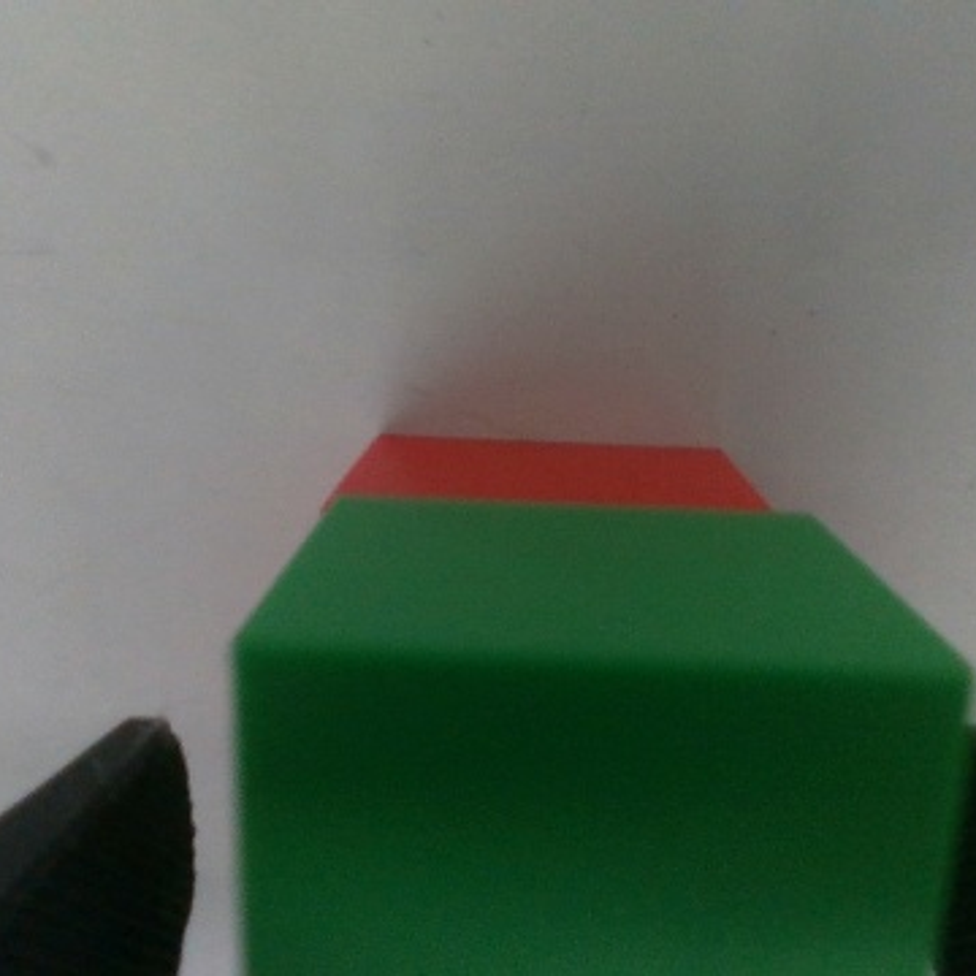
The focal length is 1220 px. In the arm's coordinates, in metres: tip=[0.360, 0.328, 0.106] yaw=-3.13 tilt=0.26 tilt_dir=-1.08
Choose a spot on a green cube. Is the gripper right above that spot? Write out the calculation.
Green cube: at (603, 714)
Going straight down, the gripper lands at: (559, 813)
Offset right in the image ≈ 0.004 m
Offset up in the image ≈ 0.016 m
Image right, in the arm's axes = (cos(yaw), sin(yaw)) = (cos(-3.13), sin(-3.13)) = (-1.000, -0.012)
Image up, in the arm's axes = (-sin(yaw), cos(yaw)) = (0.012, -1.000)
Move = offset right * image right + offset up * image up = 0.004 * (-1.000, -0.012) + 0.016 * (0.012, -1.000) = (-0.004, -0.016) m
Target = tip + move = (0.360, 0.328) + (-0.004, -0.016) = (0.356, 0.312) m
Distance to move = sqrt((-0.004)^2 + (-0.016)^2) = 0.016 m
Lined up (within 0.02 m)? 0.016 < 0.02, so yes
